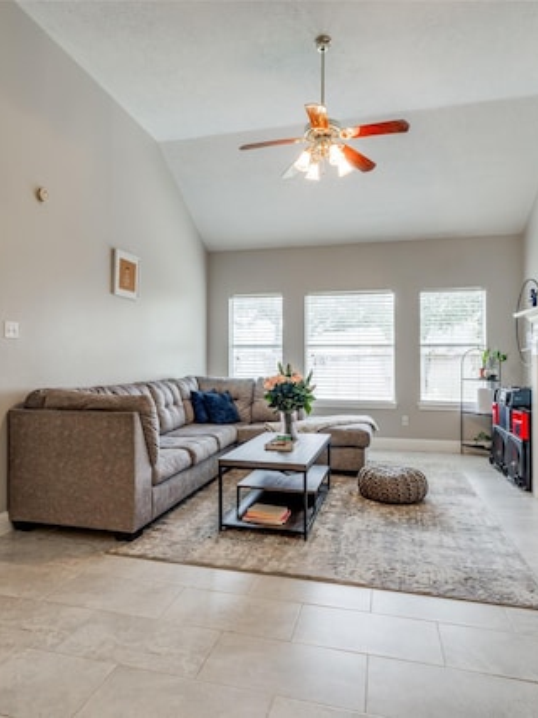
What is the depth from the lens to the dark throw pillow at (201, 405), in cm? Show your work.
Edges: (196, 390), (202, 423)
Real span across the line of sight: about 37.9 cm
Span in pixels = sqrt((202 - 196)^2 + (423 - 390)^2) = 34 px
Focal length: about 450 px
Depth = focal length * real span / span in pixels = 450 * 37.9 / 34 = 501.6 cm
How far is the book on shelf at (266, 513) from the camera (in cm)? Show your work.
Edges: (244, 512), (289, 517)
Real span across the line of sight: about 30.1 cm
Span in pixels = sqrt((289 - 244)^2 + (517 - 512)^2) = 45 px
Depth = focal length * real span / span in pixels = 450 * 30.1 / 45 = 301.0 cm
